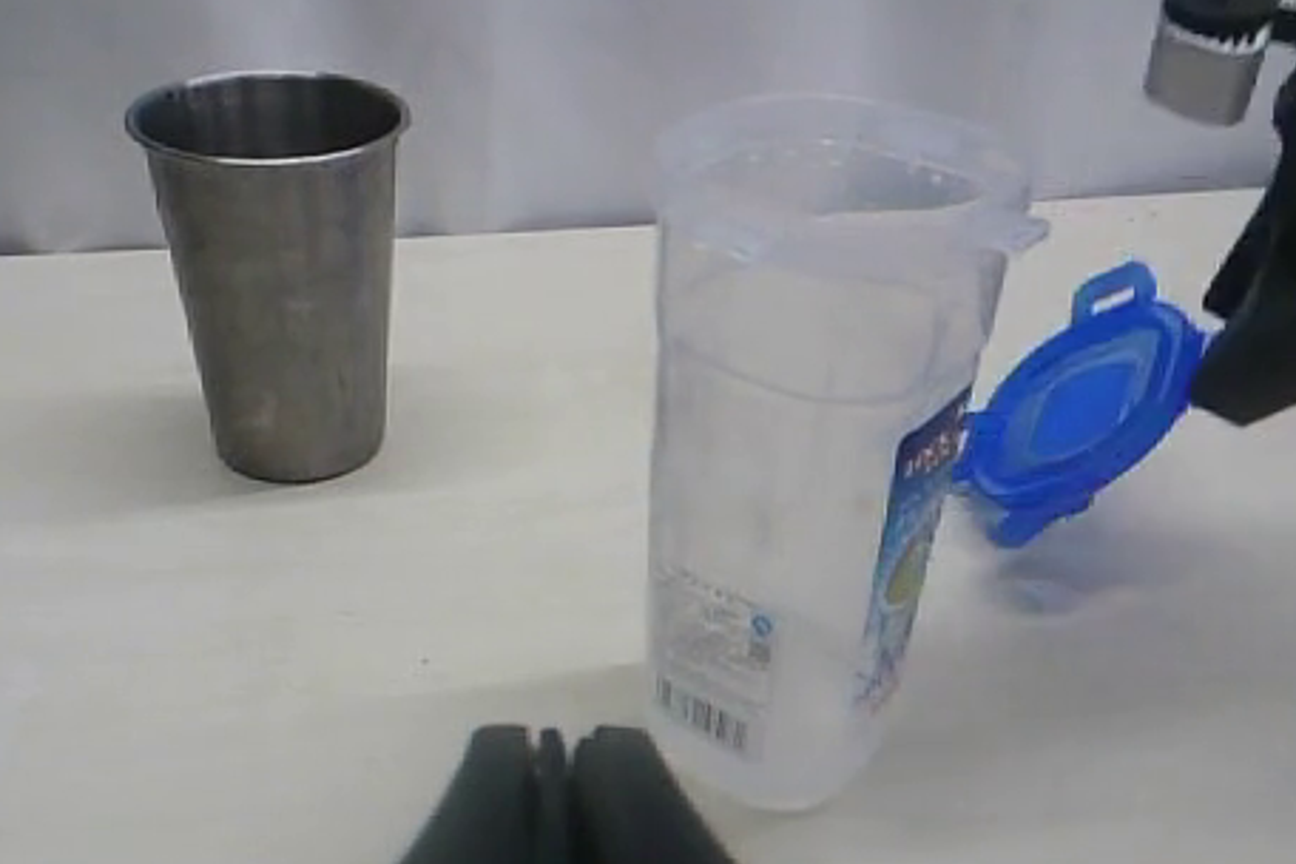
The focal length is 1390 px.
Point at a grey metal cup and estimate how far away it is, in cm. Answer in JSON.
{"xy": [268, 166], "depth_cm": 41.4}
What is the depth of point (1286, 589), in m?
0.458
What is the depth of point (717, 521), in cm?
31.5
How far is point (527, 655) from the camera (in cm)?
41.9
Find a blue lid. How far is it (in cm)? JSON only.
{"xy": [1095, 399], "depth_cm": 40.6}
